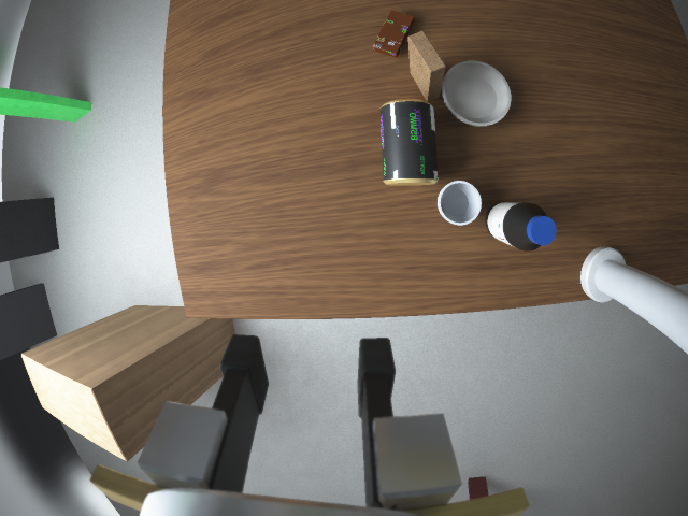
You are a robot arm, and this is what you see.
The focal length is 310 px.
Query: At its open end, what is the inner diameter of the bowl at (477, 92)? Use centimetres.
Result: Approximately 9.4 cm
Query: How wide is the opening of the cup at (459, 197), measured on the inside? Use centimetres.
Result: Approximately 5.3 cm
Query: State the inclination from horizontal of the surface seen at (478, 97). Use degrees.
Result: Approximately 0°
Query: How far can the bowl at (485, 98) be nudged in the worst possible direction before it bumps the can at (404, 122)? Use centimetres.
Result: Approximately 2.2 cm
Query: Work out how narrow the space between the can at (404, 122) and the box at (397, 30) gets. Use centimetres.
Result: Approximately 9.5 cm
